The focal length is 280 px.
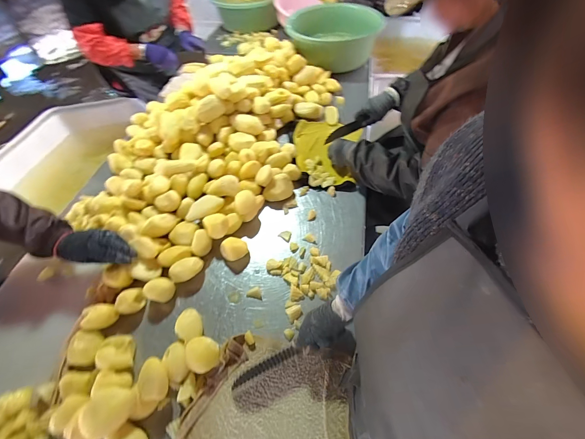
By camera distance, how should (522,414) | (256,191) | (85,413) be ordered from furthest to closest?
(256,191) > (85,413) > (522,414)

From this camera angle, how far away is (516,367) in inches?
7.11

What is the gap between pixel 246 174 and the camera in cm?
83.2

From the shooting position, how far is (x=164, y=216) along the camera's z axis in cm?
75.4

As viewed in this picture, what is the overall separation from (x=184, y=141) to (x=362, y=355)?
0.851 meters

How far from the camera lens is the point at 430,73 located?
2.253ft

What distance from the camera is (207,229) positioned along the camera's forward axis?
717 mm

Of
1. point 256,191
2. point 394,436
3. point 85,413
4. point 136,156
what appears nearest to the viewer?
point 394,436

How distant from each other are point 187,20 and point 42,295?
4.323 ft

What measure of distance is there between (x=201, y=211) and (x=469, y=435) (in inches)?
27.80

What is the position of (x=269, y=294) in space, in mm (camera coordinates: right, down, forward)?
(-54, 176, 666)

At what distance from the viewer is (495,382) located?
7.42 inches

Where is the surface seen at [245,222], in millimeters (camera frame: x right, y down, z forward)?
(-130, 9, 781)

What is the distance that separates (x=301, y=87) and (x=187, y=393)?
3.462 feet

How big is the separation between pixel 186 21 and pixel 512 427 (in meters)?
1.718

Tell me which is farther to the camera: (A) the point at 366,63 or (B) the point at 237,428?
(A) the point at 366,63

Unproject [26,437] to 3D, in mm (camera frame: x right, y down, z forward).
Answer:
(-485, 397, 531)

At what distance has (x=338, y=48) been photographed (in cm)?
114.3

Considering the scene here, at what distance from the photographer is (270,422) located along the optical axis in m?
0.517

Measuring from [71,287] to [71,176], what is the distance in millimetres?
1053

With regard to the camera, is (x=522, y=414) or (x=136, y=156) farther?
(x=136, y=156)

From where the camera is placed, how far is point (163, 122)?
869mm

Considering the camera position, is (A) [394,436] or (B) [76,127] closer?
(A) [394,436]
